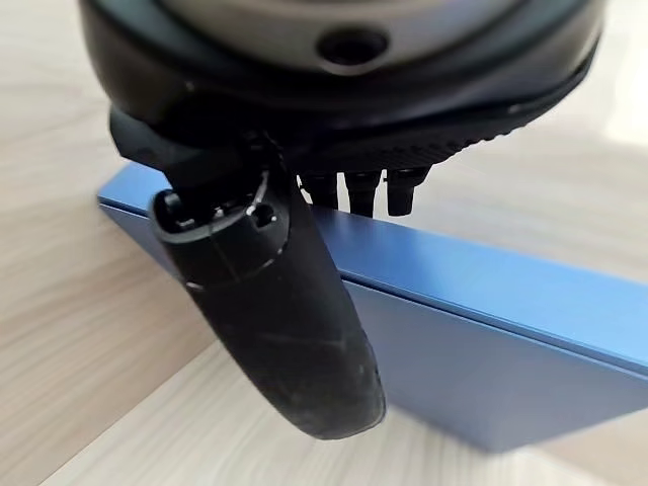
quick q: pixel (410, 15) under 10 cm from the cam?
Yes
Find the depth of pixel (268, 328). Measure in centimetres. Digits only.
6.5
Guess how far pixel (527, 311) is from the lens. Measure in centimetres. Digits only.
9.1
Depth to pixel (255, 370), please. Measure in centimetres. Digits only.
7.3
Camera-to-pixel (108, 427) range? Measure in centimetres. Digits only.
26.2
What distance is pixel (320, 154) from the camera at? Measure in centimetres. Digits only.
6.6
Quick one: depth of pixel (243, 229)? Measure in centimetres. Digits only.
5.4
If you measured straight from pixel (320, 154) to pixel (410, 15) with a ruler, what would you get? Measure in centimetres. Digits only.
2.9
